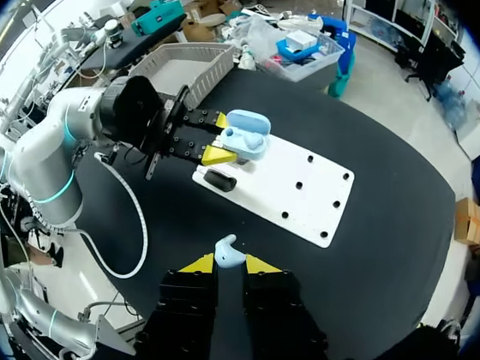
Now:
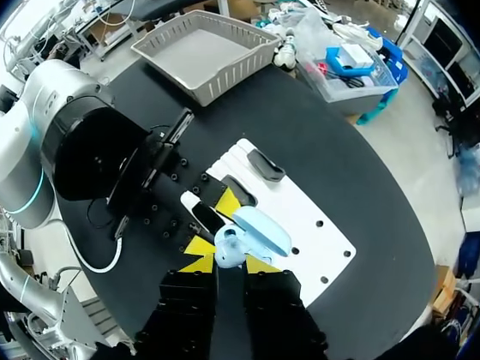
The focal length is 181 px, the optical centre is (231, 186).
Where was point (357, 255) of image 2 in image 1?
[356, 177]
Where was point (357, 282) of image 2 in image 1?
[370, 202]
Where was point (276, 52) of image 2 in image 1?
[237, 62]
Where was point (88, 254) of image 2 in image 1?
[116, 263]
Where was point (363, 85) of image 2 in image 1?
[314, 60]
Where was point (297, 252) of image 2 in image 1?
[300, 186]
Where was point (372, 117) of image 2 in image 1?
[341, 91]
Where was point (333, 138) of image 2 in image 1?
[298, 100]
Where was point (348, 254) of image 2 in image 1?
[347, 176]
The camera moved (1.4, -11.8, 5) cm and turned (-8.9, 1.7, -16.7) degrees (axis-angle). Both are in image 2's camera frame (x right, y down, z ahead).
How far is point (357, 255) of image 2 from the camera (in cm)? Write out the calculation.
In image 1: (356, 177)
Lens distortion: too large to triangulate
Depth by eye ≈ 25.9 cm
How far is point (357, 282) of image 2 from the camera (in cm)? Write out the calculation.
In image 1: (370, 202)
Lens distortion: too large to triangulate
Depth by eye ≈ 24.7 cm
